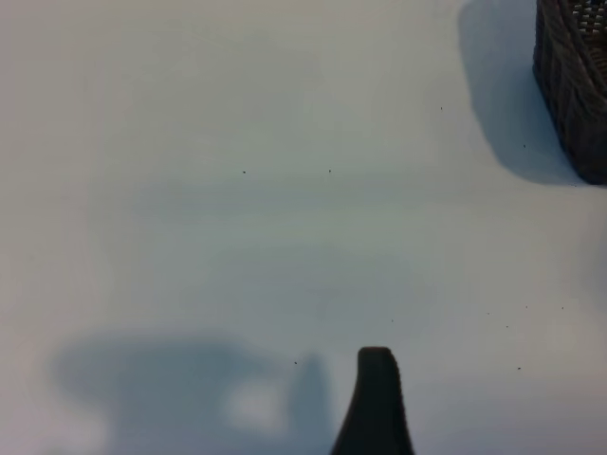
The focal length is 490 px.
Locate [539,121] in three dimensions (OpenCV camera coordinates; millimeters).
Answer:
(183, -74, 393)

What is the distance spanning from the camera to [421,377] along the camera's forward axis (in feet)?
0.950

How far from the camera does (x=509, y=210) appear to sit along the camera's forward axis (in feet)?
1.145

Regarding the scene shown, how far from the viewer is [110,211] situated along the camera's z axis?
0.345 meters

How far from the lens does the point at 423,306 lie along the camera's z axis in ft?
1.022

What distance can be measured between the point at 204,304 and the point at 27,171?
174 mm

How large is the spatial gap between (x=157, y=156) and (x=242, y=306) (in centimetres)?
13.7

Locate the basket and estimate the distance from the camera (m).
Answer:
(573, 76), 0.346 m

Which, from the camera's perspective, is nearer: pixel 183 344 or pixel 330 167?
pixel 183 344

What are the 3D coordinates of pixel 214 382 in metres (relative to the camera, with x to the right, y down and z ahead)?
(-0.055, 0.098, 0.288)

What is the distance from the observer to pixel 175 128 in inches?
15.08

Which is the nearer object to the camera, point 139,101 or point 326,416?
point 326,416

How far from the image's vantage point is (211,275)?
0.321 meters

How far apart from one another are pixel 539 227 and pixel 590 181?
64 mm

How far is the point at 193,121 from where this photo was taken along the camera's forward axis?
38.7 cm

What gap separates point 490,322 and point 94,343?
0.800ft

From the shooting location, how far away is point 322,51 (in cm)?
42.8
